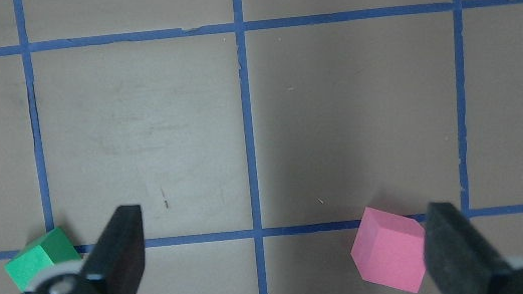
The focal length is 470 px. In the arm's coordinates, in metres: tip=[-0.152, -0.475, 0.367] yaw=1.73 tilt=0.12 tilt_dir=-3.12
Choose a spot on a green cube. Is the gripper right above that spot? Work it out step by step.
Green cube: at (53, 248)
Spot straight below the gripper: (263, 103)
Offset right in the picture ~ -0.230 m
Offset up in the picture ~ -0.151 m
Picture right, in the arm's axes = (cos(yaw), sin(yaw)) = (cos(1.73), sin(1.73)) = (-0.159, 0.987)
Picture up, in the arm's axes = (-sin(yaw), cos(yaw)) = (-0.987, -0.159)
Move = offset right * picture right + offset up * picture up = -0.230 * (-0.159, 0.987) + (-0.151) * (-0.987, -0.159) = (0.186, -0.203) m
Goal = tip + move = (-0.152, -0.475) + (0.186, -0.203) = (0.034, -0.678) m
Distance to move = sqrt(0.186**2 + (-0.203)**2) = 0.275 m
Lined up (within 0.02 m)? 0.275 >= 0.02, so no
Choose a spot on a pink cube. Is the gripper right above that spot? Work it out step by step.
Pink cube: at (389, 240)
Spot straight below the gripper: (263, 103)
Offset right in the picture ~ 0.122 m
Offset up in the picture ~ -0.133 m
Picture right, in the arm's axes = (cos(yaw), sin(yaw)) = (cos(1.73), sin(1.73)) = (-0.159, 0.987)
Picture up, in the arm's axes = (-sin(yaw), cos(yaw)) = (-0.987, -0.159)
Move = offset right * picture right + offset up * picture up = 0.122 * (-0.159, 0.987) + (-0.133) * (-0.987, -0.159) = (0.112, 0.142) m
Goal = tip + move = (-0.152, -0.475) + (0.112, 0.142) = (-0.040, -0.333) m
Distance to move = sqrt(0.112**2 + 0.142**2) = 0.181 m
Lined up (within 0.02 m)? 0.181 >= 0.02, so no
